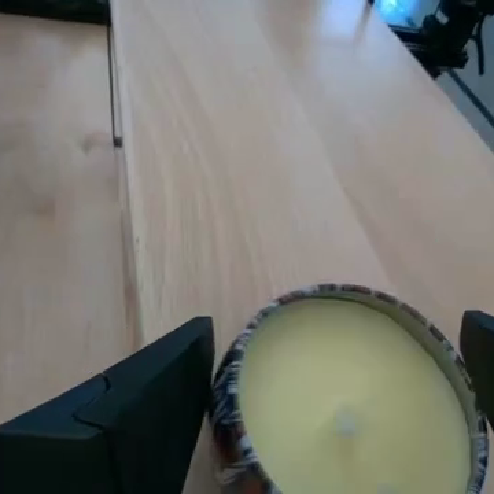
Euclidean distance, fingertips → the candle tin at [236, 471], in cm?
4.1
The small patterned candle jar at [346, 416]: offset from the fingertips, in the hand frame, in cm?
0.1 to the right, 0.9 down, 2.1 back
